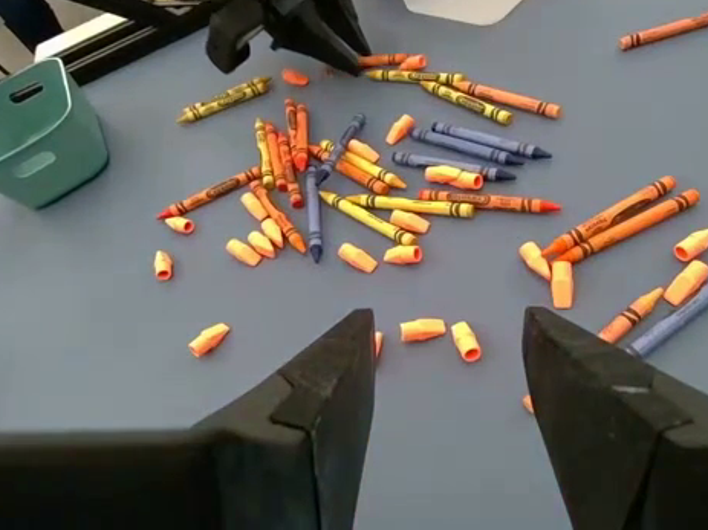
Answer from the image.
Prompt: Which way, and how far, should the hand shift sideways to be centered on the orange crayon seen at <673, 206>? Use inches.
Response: right: 5.5

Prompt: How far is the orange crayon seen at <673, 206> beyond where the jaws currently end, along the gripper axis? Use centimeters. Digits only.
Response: 17.4

